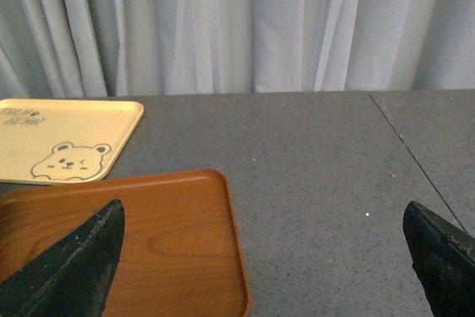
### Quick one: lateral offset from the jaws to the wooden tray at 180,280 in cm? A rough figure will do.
In the left-right direction, the wooden tray at 180,280 is displaced from the claw by 6 cm to the left.

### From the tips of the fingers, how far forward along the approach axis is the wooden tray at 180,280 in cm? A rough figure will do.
The axial distance from the jaws to the wooden tray at 180,280 is 14 cm.

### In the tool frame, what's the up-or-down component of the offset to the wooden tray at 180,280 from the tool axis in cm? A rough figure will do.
On the wrist cam picture, the wooden tray at 180,280 is away from where the fingers aim, vertically, by 23 cm down.

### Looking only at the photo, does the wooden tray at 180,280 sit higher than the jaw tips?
No.

